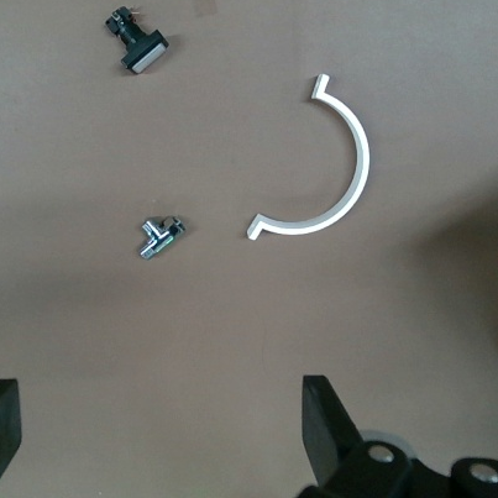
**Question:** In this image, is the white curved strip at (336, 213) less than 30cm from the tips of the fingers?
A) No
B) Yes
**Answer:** A) No

